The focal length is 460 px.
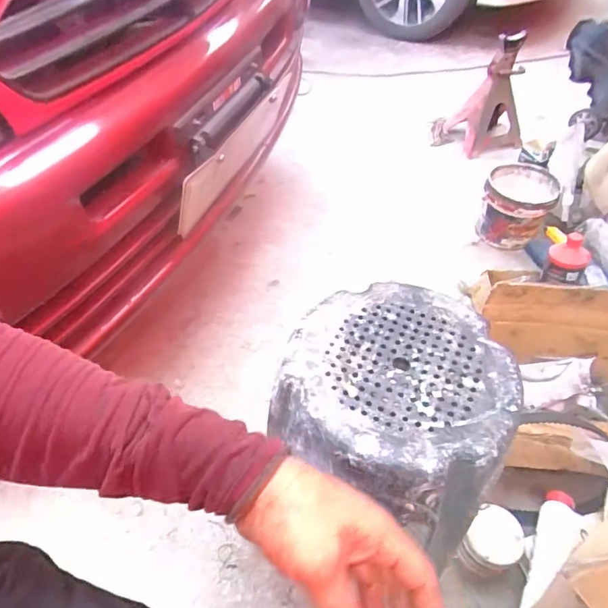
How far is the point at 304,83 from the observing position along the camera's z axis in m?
2.216

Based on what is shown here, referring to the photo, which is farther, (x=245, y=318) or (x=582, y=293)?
(x=245, y=318)

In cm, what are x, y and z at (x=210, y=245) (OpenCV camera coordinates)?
(-28.1, -17.4, 136.4)

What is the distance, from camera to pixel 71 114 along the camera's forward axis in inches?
22.43

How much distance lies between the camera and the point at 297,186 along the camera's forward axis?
1621 millimetres

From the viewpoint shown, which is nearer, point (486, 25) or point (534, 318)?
point (534, 318)

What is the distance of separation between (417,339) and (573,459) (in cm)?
44.5

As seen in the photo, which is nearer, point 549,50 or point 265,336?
point 265,336

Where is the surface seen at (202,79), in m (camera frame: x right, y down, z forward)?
(-0.169, -0.375, 0.761)

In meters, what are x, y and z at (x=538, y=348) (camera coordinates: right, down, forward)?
(0.517, 0.098, 1.000)

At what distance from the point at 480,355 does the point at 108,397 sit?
48.3 centimetres

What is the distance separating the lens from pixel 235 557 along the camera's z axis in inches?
32.24

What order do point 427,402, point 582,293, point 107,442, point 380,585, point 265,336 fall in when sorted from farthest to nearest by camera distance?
point 265,336
point 582,293
point 427,402
point 380,585
point 107,442

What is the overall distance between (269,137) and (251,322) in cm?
45.4

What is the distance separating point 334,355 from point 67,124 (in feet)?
1.478

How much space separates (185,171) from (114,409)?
1.724 ft

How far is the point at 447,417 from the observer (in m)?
0.549

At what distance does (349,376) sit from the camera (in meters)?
0.588

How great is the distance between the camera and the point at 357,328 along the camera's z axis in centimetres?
64.4

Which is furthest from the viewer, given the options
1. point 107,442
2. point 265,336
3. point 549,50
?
point 549,50

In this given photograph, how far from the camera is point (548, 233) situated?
1.352 meters

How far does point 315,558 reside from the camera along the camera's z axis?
0.257 metres

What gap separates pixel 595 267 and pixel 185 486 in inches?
51.86
